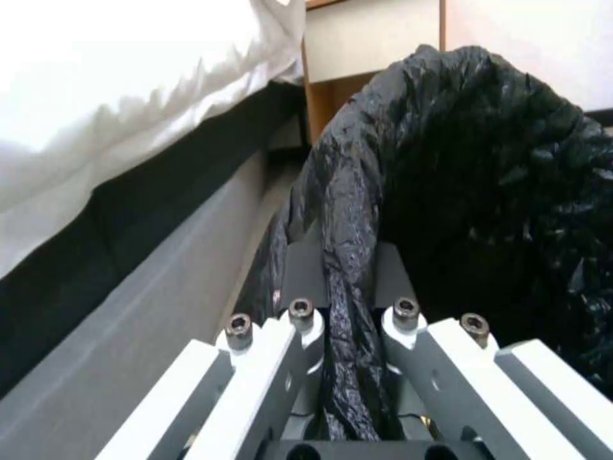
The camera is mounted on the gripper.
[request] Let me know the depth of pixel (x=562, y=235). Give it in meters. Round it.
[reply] The camera is 0.19 meters from pixel (x=562, y=235).
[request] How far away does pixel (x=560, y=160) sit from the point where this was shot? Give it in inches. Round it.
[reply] Depth: 7 inches.
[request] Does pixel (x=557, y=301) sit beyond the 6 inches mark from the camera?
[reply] yep
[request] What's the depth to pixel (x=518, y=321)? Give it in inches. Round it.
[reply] Pixel (x=518, y=321) sits about 9 inches away.
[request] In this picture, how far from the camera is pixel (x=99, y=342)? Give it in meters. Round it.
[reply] 0.38 meters.
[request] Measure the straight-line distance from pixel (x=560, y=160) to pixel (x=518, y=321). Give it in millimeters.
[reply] They're about 86 millimeters apart.
